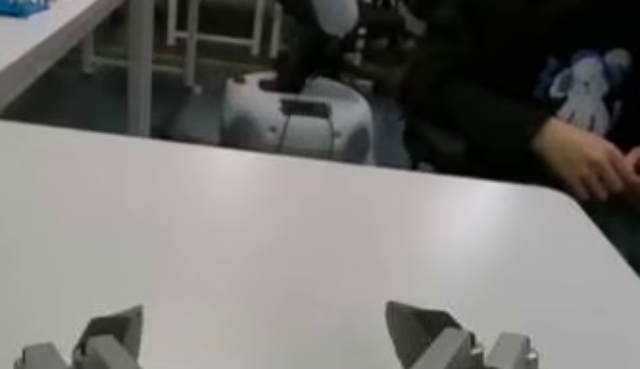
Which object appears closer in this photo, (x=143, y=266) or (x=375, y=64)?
(x=143, y=266)

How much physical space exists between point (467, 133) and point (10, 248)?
79.5 cm

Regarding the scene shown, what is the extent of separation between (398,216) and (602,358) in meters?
0.188

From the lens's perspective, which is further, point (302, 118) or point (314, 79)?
point (314, 79)

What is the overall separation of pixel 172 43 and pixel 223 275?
359.9 centimetres

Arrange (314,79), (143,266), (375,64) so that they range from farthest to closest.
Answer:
(375,64) → (314,79) → (143,266)

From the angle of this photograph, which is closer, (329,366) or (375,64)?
(329,366)

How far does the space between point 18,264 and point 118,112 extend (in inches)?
99.35

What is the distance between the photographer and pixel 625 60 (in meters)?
1.083

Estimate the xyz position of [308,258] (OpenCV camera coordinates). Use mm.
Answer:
(-9, 52, 448)

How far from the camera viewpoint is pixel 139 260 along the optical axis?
41.2 cm

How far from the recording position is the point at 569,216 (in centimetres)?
57.8

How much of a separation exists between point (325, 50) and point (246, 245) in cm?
202.9

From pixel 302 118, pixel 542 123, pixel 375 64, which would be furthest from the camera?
pixel 375 64

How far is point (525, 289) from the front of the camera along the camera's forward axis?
45.7 centimetres

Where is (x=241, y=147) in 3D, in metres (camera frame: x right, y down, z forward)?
(-0.287, -0.132, 2.296)

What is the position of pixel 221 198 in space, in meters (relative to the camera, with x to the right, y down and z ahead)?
(-0.079, 0.012, 0.506)

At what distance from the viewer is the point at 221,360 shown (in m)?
0.343

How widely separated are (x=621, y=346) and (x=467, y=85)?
0.728m

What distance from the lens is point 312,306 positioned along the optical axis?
0.400 m

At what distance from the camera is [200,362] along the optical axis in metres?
0.338

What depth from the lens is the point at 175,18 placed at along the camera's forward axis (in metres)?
3.975

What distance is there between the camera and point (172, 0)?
398.0 cm
